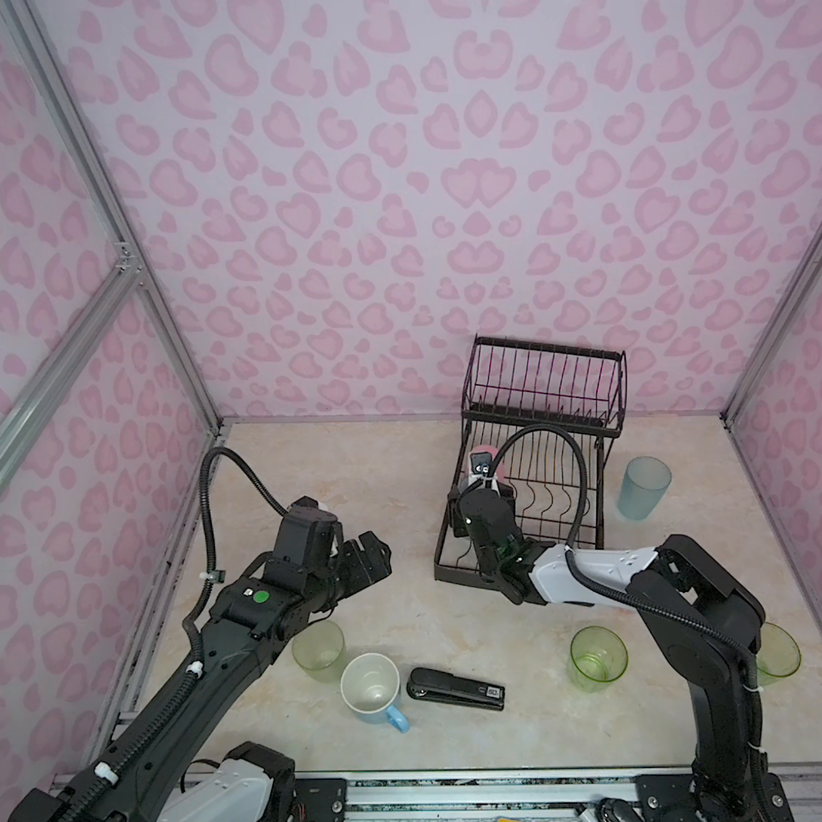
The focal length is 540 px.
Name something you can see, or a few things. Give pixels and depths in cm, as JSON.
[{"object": "white mug blue handle", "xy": [370, 684], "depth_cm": 84.9}, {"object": "black stapler", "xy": [436, 685], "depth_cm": 80.7}]
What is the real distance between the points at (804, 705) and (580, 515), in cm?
50.2
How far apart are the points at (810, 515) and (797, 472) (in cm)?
9.1
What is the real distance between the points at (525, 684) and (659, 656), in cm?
22.8
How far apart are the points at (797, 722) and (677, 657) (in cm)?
45.7
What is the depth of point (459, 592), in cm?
95.4
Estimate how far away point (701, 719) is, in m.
0.609
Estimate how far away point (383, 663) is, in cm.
78.0
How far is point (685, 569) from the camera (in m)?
0.580
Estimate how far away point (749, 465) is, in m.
1.205
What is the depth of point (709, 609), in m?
0.538
